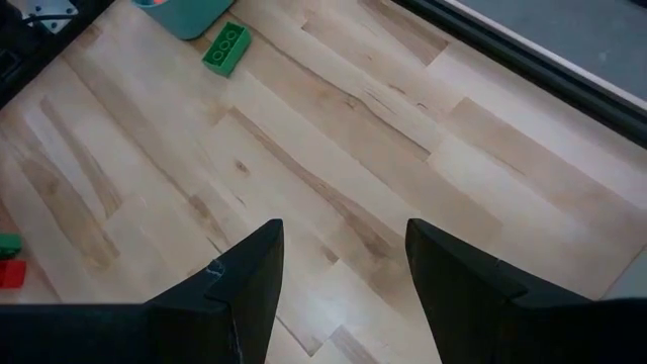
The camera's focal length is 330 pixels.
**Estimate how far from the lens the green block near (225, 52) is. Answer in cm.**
That's 41.0 cm.

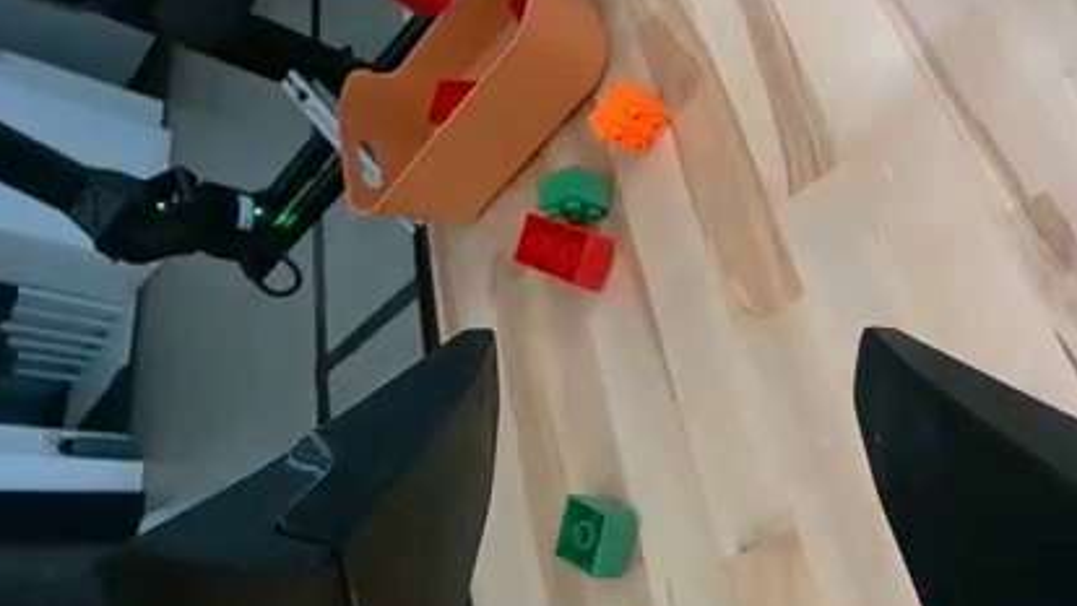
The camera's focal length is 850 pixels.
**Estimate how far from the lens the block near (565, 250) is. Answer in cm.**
That's 48.5 cm.

